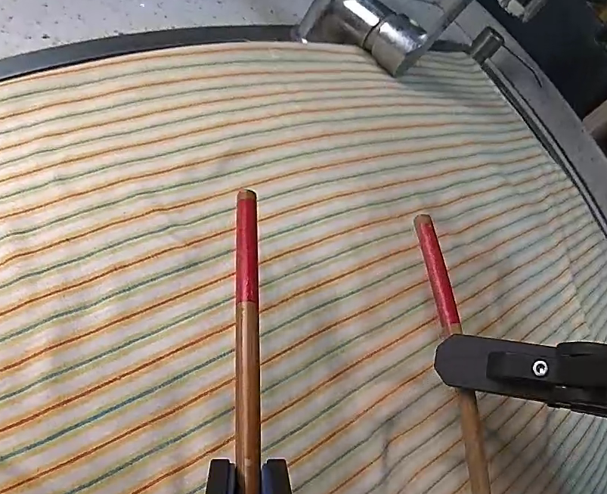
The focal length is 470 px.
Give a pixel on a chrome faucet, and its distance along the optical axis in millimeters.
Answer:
(370, 12), 309 millimeters

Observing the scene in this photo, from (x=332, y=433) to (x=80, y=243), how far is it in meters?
0.121

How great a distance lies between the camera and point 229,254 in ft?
0.619

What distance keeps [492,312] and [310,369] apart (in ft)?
0.398

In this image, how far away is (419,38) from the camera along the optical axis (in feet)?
0.990

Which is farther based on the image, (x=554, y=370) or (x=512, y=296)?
(x=512, y=296)

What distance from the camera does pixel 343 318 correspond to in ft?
0.644

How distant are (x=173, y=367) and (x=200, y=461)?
3.4cm

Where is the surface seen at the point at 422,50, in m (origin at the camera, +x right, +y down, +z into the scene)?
(0.089, -0.148, 0.316)

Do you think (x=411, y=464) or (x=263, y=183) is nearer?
(x=411, y=464)

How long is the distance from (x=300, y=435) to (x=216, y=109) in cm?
16.2

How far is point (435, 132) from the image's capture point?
1.011 feet

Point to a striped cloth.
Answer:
(14, 333)

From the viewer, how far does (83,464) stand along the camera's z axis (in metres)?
0.123

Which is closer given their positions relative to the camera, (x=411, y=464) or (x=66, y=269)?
(x=66, y=269)

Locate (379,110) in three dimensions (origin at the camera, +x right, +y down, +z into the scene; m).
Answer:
(0.050, -0.089, 0.290)

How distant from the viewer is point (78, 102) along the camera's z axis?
19.6 centimetres

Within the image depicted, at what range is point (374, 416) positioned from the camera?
18.0 centimetres

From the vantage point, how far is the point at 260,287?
7.36 inches
